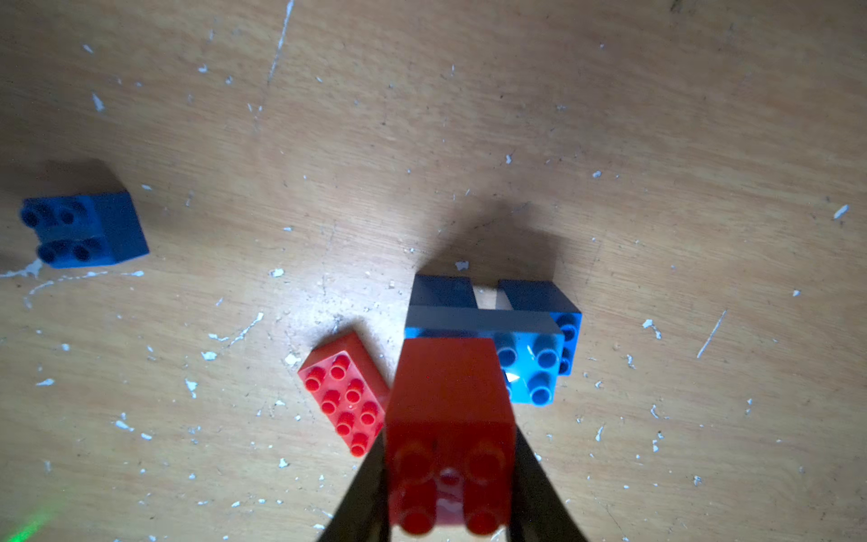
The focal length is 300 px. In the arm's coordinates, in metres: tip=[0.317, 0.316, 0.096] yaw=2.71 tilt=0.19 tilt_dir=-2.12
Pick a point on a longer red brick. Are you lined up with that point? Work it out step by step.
Longer red brick: pixel (344, 404)
Where the gripper would land: (440, 442)
Offset right in the image ≈ -0.053 m
Offset up in the image ≈ -0.041 m, after correcting for the viewing angle (in raw pixels, the point is above the landing spot)
Image right, in the arm's axes = (cos(yaw), sin(yaw)) = (cos(2.71), sin(2.71)) = (-0.908, 0.418)
Image up, in the arm's axes = (-sin(yaw), cos(yaw)) = (-0.418, -0.908)
Move = offset right × image right + offset up × image up = -0.053 × (-0.908, 0.418) + (-0.041) × (-0.418, -0.908) = (0.065, 0.015) m
Goal = tip + move = (0.317, 0.316) + (0.065, 0.015) = (0.382, 0.331) m
Length of the move = √(0.065² + 0.015²) = 0.067 m
Lined up (within 0.02 m)? 0.067 ≥ 0.02, so no
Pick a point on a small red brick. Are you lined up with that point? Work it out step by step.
Small red brick: pixel (451, 422)
Where the gripper would land: (440, 442)
Offset right in the image ≈ 0.001 m
Offset up in the image ≈ 0.026 m
Image right, in the arm's axes = (cos(yaw), sin(yaw)) = (cos(2.71), sin(2.71)) = (-0.908, 0.418)
Image up, in the arm's axes = (-sin(yaw), cos(yaw)) = (-0.418, -0.908)
Move = offset right × image right + offset up × image up = 0.001 × (-0.908, 0.418) + 0.026 × (-0.418, -0.908) = (-0.012, -0.023) m
Goal = tip + move = (0.317, 0.316) + (-0.012, -0.023) = (0.305, 0.293) m
Length of the move = √((-0.012)² + (-0.023)²) = 0.026 m
Lined up (within 0.02 m)? 0.026 ≥ 0.02, so no
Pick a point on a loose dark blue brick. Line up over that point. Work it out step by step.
Loose dark blue brick: pixel (85, 231)
Where the gripper would land: (440, 442)
Offset right in the image ≈ -0.165 m
Offset up in the image ≈ 0.050 m
Image right, in the arm's axes = (cos(yaw), sin(yaw)) = (cos(2.71), sin(2.71)) = (-0.908, 0.418)
Image up, in the arm's axes = (-sin(yaw), cos(yaw)) = (-0.418, -0.908)
Move = offset right × image right + offset up × image up = -0.165 × (-0.908, 0.418) + 0.050 × (-0.418, -0.908) = (0.129, -0.114) m
Goal = tip + move = (0.317, 0.316) + (0.129, -0.114) = (0.446, 0.202) m
Length of the move = √(0.129² + (-0.114)²) = 0.172 m
Lined up before moving (within 0.02 m)? 0.172 ≥ 0.02, so no
